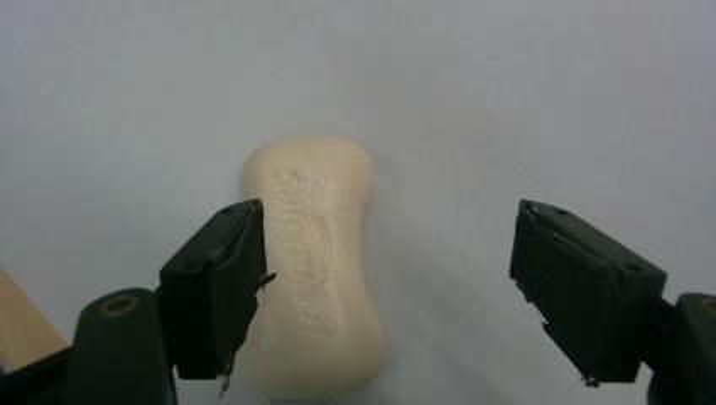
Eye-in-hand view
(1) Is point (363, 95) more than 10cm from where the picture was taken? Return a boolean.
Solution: True
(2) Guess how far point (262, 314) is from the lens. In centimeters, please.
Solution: Around 11.7cm.
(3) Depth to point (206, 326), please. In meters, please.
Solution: About 0.066m from the camera.
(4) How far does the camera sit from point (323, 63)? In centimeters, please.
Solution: 17.8cm from the camera.
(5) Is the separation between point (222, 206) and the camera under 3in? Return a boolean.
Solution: False
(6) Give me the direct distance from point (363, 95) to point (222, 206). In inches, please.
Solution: Straight line: 3.2in.
